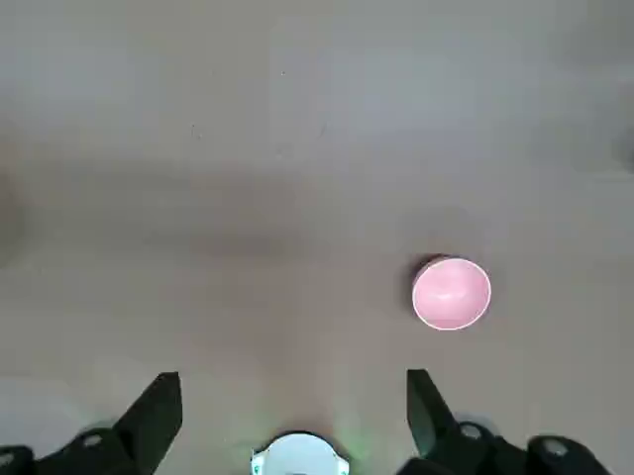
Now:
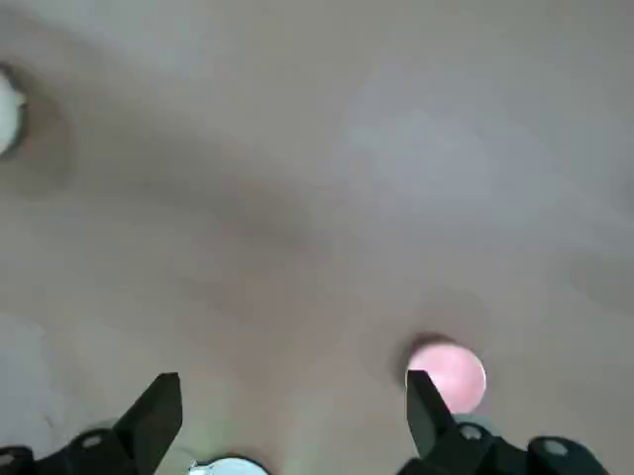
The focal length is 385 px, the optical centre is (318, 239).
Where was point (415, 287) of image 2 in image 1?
[393, 217]
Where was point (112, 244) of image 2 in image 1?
[98, 280]
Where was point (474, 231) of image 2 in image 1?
[429, 143]
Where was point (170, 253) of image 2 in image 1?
[155, 269]
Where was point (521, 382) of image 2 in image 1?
[525, 271]
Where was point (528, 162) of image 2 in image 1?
[457, 56]
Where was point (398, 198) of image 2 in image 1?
[346, 138]
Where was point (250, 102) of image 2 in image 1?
[170, 97]
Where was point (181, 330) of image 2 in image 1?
[193, 336]
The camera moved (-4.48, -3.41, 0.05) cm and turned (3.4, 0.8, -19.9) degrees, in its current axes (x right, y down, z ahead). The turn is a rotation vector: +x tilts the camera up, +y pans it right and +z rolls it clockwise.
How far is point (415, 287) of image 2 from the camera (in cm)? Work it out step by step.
In image 1: (393, 217)
Lens distortion: small
Corrected for the turn = (393, 217) rotated by (-3.4, -0.8, 19.9) degrees = (387, 265)
Shift in x = 387 - 415 = -28 px
Pixels from centre = 387 - 318 = 69 px
Depth = (focal length × move right - pixels from centre × move ahead) / shift = (385 × (-4.48) - 69 × 0.05) / (-28) = (-1724.8 - 3.45) / (-28) = -1728.25 / (-28) = 61.7 cm
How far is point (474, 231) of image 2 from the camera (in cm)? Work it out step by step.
In image 1: (429, 143)
Lens distortion: small
Corrected for the turn = (429, 143) rotated by (-3.4, -0.8, 19.9) degrees = (444, 209)
Shift in x = 444 - 474 = -30 px
Pixels from centre = 444 - 318 = 126 px
Depth = (focal length × move right - pixels from centre × move ahead) / shift = (385 × (-4.48) - 126 × 0.05) / (-30) = (-1724.8 - 6.3) / (-30) = -1731.1 / (-30) = 57.7 cm
